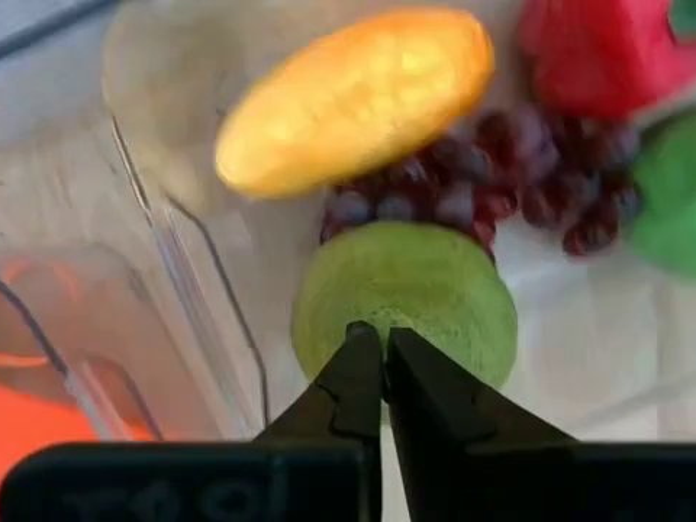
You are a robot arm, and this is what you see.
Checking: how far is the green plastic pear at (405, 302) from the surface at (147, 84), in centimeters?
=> 16.0 cm
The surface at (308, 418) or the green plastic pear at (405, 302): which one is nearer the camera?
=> the surface at (308, 418)
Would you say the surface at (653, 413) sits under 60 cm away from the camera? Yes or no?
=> yes
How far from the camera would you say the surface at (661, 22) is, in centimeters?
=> 14.4 cm
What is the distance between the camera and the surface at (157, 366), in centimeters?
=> 22.3 cm
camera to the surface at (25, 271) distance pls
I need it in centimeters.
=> 21.0 cm
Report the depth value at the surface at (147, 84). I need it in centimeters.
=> 20.4 cm
